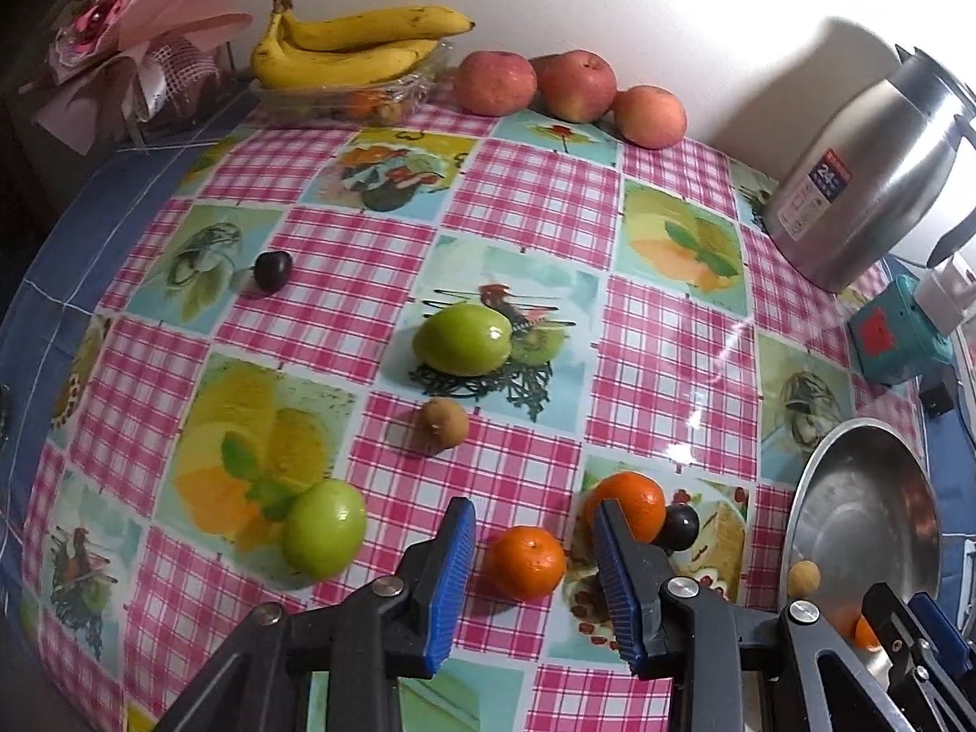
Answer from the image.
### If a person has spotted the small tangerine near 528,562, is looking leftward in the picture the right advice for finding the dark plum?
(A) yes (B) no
B

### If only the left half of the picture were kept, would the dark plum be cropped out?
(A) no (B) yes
B

